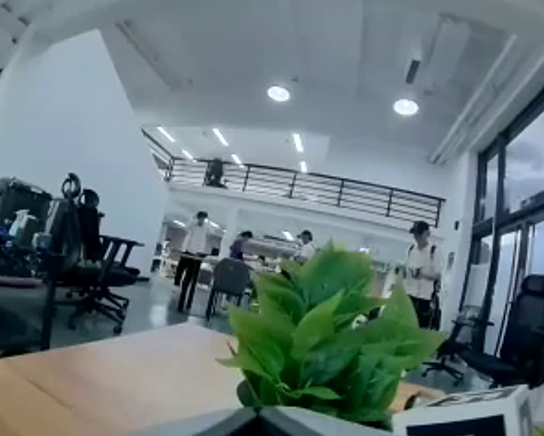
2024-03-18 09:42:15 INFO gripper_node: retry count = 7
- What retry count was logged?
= The logged retry count was 7.
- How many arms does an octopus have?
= An octopus has eight arms.
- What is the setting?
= It is a bright, high-ceilinged indoor workspace with office chairs, tables and large windows.
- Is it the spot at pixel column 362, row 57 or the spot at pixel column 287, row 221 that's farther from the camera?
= spot at pixel column 287, row 221
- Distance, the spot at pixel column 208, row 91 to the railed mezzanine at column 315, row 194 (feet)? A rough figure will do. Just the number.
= 12
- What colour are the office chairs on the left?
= Black
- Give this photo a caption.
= A leafy green plant sits in the foreground of a bright office where several people stand in the background.
